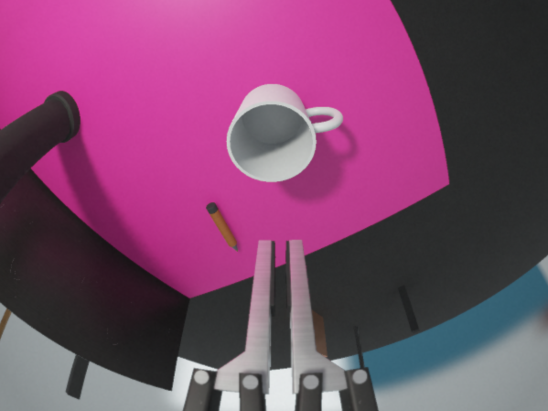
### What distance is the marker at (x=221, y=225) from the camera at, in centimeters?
Estimated at 38.7 cm.

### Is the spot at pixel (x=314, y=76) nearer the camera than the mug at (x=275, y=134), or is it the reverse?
Pretty sure it's the spot at pixel (x=314, y=76).

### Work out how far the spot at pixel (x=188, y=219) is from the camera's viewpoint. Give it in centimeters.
Roughly 40.1 cm from the viewpoint.

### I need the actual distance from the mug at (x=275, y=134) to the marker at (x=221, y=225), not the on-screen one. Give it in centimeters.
That's roughly 18.1 cm.

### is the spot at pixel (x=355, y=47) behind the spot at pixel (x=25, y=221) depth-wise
No

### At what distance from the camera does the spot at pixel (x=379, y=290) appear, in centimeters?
Its depth is about 194.2 cm.

